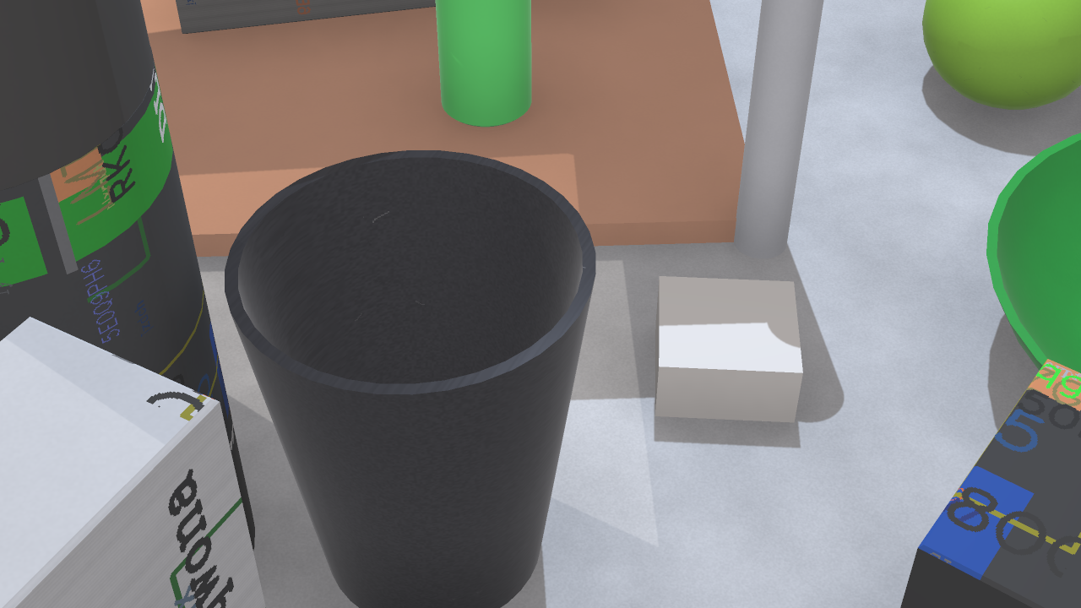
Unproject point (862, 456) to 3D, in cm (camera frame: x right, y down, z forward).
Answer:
(9.3, 4.4, 41.0)

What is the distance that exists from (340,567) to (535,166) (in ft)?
0.602

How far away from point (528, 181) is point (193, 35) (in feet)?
0.870

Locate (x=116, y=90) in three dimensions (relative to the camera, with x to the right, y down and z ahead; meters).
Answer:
(-0.080, -0.040, 0.269)

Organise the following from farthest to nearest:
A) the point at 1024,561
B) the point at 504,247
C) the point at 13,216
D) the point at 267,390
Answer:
the point at 504,247 → the point at 267,390 → the point at 1024,561 → the point at 13,216

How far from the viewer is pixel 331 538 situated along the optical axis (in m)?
0.349

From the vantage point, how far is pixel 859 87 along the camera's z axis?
0.547 meters

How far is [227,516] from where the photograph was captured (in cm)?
21.4

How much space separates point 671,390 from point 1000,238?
4.30 inches

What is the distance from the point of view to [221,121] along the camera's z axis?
1.690 feet

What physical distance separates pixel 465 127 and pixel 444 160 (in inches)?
6.54

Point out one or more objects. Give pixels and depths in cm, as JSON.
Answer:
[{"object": "block", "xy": [727, 350], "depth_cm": 41.2}]

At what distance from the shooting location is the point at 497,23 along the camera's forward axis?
483 mm

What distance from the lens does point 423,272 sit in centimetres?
36.8

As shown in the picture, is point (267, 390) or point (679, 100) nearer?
point (267, 390)

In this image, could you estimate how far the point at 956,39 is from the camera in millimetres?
508

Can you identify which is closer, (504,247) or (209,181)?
(504,247)

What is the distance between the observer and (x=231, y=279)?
1.035 ft
